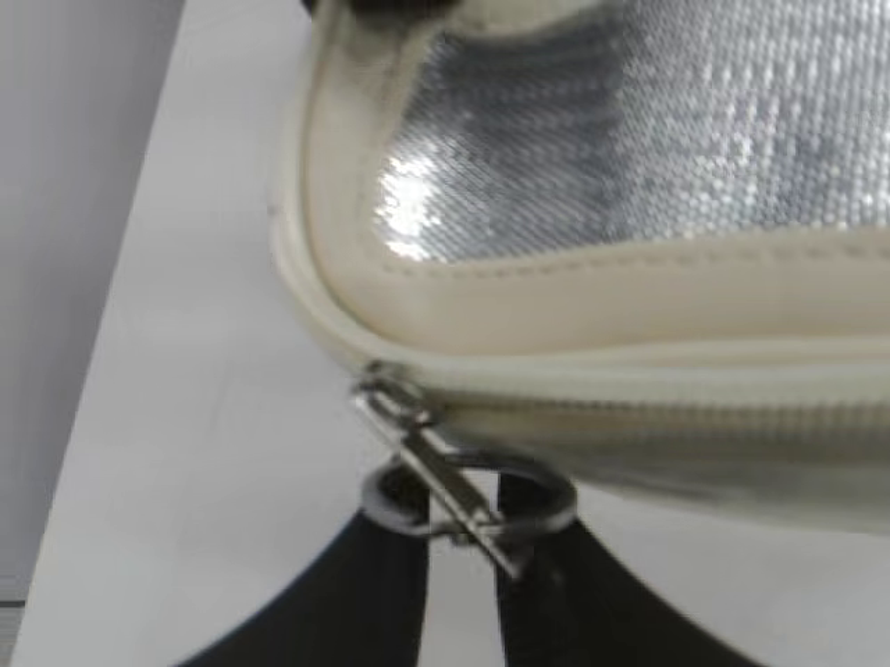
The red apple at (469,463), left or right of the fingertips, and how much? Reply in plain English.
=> I can't spot any red apple.
